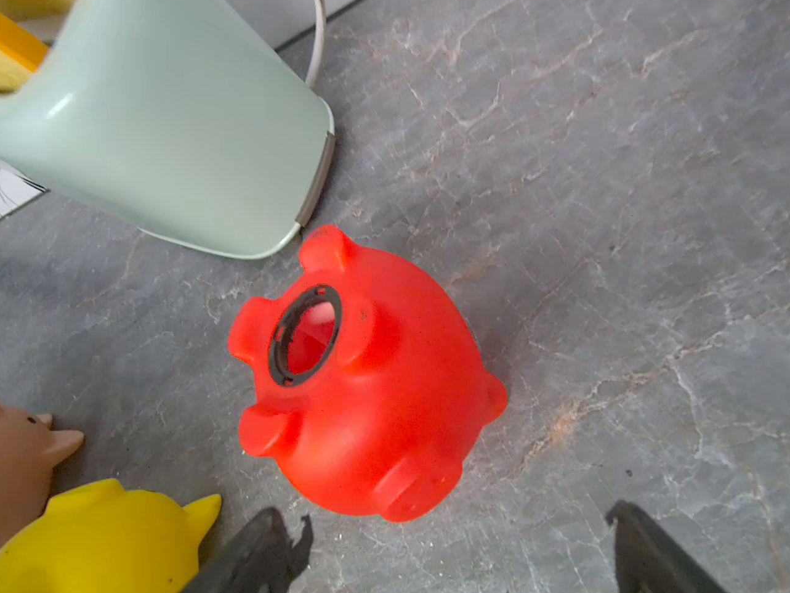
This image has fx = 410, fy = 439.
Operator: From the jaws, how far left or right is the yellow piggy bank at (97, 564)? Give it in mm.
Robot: left by 181 millimeters
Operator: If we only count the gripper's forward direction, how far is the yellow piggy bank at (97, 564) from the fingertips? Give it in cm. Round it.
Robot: roughly 7 centimeters
